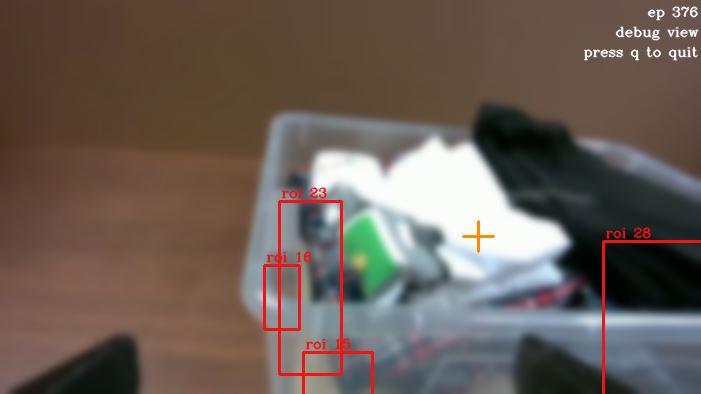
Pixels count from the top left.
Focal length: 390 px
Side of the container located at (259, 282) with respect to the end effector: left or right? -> left
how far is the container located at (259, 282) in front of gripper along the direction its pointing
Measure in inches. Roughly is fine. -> 3 inches
